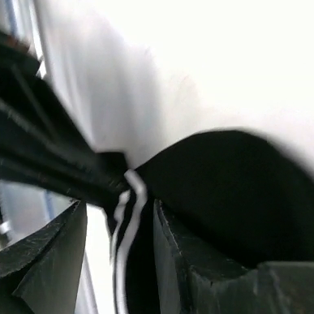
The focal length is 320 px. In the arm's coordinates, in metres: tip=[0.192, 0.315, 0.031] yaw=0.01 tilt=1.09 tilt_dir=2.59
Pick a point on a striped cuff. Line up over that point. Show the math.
Striped cuff: pixel (126, 245)
Going straight down, the gripper lands at: (122, 208)
Gap right in the image: about 0.010 m
Gap up in the image: about -0.014 m
Image right, in the arm's axes = (cos(yaw), sin(yaw)) = (cos(0.01), sin(0.01)) = (1.000, 0.010)
Image up, in the arm's axes = (-sin(yaw), cos(yaw)) = (-0.010, 1.000)
Move = gap right * image right + gap up * image up = 0.010 * (1.000, 0.010) + (-0.014) * (-0.010, 1.000) = (0.010, -0.014) m
New position = tip + move = (0.192, 0.315) + (0.010, -0.014) = (0.202, 0.301) m
Distance to move = sqrt(0.010^2 + (-0.014)^2) = 0.017 m
Lined up to begin with (within 0.02 m)? 0.017 < 0.02, so yes
